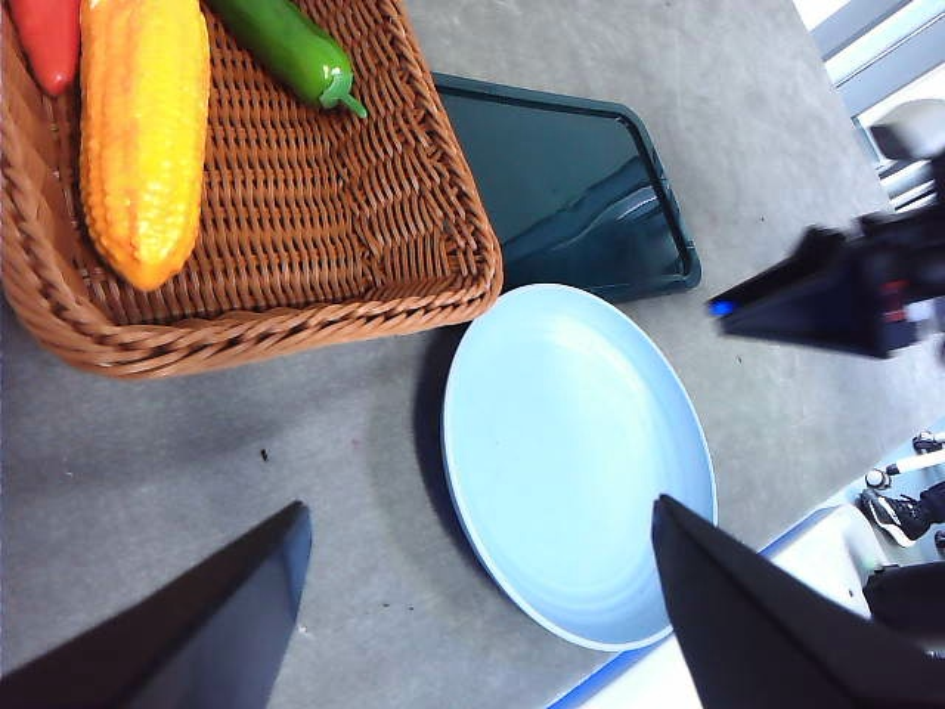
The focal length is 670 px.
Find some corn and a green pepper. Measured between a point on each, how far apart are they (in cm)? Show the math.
Corn: at (142, 124), depth ≈ 24.2 cm
Green pepper: at (288, 50), depth ≈ 31.9 cm
Difference in the image plane ≈ 6.8 cm
Depth difference = 31.9 - 24.2 = 7.7 cm
Total distance = √(difference in the image plane² + depth difference²) = √(6.8² + 7.7²) = 10.3 cm
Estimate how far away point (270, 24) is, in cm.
31.9
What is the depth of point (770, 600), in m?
0.08
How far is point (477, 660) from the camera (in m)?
0.31
